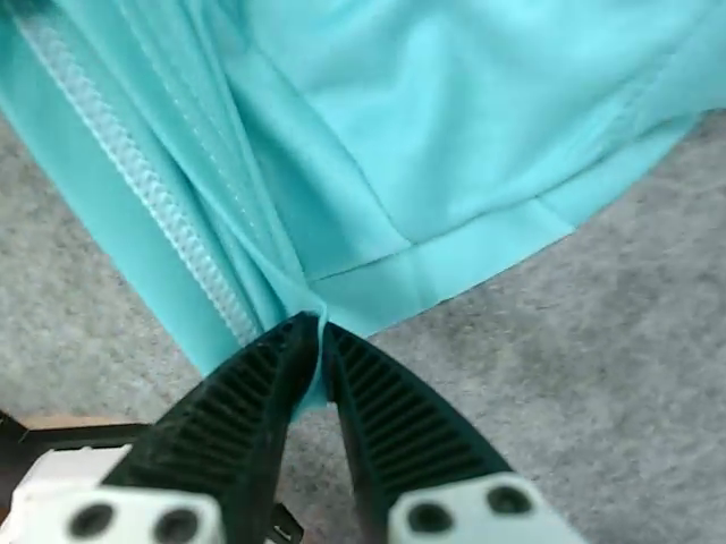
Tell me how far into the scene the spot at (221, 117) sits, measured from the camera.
The spot at (221, 117) has a depth from the camera of 4.7 inches.
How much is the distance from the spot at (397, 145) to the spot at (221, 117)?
distance from the spot at (397, 145) to the spot at (221, 117) is roughly 1.7 inches
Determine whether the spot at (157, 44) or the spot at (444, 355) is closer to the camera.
Looking at the spot at (157, 44) and the spot at (444, 355), the camera sits closer to the spot at (157, 44).
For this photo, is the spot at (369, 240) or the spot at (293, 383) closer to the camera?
The spot at (369, 240) and the spot at (293, 383) differ in depth, and the closer of them is the spot at (293, 383).
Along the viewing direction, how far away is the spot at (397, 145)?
The spot at (397, 145) lies at roughly 5.0 inches from the camera.
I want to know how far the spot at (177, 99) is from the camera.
The depth of the spot at (177, 99) is 4.6 inches.
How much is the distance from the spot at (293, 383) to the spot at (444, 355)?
The vector from the spot at (293, 383) to the spot at (444, 355) has a length of 2.4 inches.
